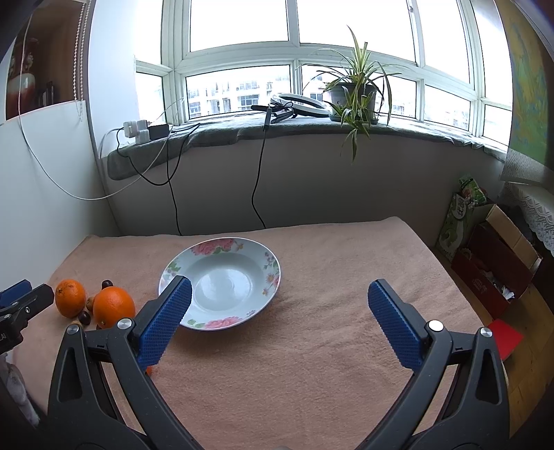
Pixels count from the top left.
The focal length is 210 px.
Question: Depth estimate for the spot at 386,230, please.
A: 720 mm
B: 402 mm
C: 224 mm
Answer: B

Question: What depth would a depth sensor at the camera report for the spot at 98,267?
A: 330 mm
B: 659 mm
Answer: A

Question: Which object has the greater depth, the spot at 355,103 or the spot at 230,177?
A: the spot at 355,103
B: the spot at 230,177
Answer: B

